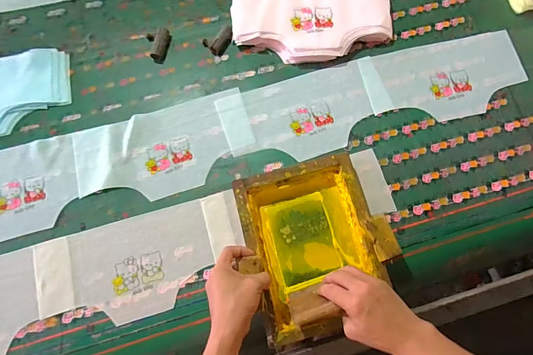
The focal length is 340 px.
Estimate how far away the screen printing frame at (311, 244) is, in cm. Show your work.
Endpoints: (292, 166), (336, 334)
Actual size ≈ 28.3 cm
Apparent size = √((336 - 292)² + (334 - 166)²) = 174 px
Distance = focal length × actual size / apparent size = 340 × 28.3 / 174 = 55.3 cm
